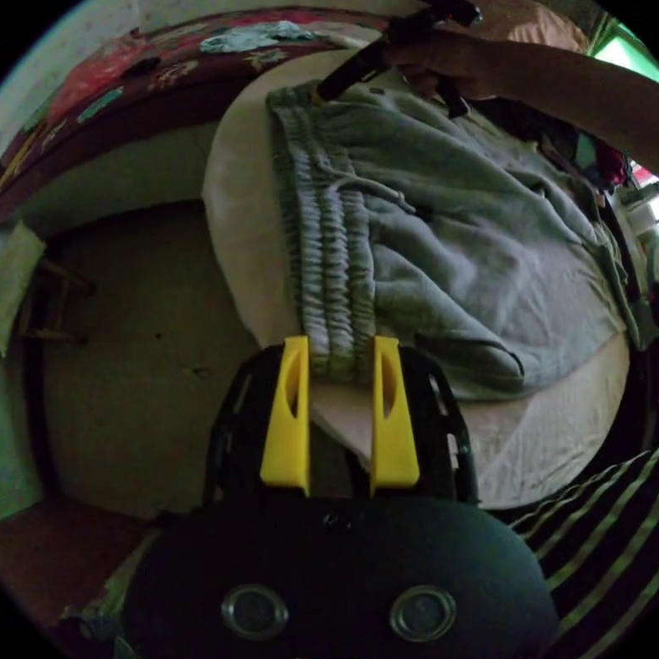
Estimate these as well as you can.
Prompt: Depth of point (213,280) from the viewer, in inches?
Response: 35.4 in

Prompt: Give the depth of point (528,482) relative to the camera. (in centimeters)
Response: 18.8 cm

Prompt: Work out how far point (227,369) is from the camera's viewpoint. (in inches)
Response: 34.2 in

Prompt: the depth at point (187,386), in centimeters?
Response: 83.4 cm

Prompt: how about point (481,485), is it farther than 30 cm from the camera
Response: no

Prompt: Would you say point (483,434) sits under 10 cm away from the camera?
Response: no

